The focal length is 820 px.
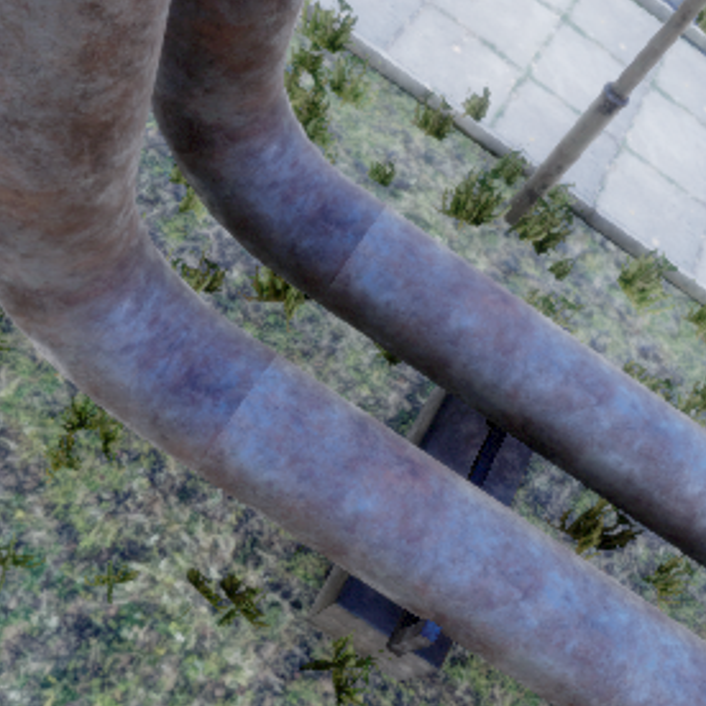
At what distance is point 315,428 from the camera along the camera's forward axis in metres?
3.20

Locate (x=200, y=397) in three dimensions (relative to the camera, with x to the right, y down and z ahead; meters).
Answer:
(-0.56, 0.16, 3.15)

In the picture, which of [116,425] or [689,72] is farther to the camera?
[689,72]

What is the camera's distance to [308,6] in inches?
235

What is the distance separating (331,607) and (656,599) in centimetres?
225

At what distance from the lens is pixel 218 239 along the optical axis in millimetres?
4986

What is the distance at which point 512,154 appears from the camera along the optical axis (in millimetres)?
5938

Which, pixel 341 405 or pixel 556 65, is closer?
pixel 341 405

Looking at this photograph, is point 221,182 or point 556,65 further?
point 556,65

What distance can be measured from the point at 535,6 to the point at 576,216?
7.58 feet

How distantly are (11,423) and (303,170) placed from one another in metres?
1.88

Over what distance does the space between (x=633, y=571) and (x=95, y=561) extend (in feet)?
10.1

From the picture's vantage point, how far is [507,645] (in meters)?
3.23

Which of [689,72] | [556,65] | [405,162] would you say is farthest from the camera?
[689,72]

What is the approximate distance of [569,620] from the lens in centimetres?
321

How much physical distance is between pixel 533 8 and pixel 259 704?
6.07 metres

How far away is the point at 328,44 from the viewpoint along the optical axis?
5.97m

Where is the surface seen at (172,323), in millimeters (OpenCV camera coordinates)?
(-665, -115, 3166)

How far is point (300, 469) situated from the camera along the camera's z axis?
317 centimetres

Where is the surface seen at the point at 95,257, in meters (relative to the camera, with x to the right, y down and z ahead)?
(-0.86, -0.33, 2.86)

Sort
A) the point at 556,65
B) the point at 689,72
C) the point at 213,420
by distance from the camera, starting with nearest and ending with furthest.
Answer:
the point at 213,420, the point at 556,65, the point at 689,72

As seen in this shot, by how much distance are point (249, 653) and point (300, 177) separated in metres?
2.26

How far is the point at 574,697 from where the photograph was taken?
3265mm
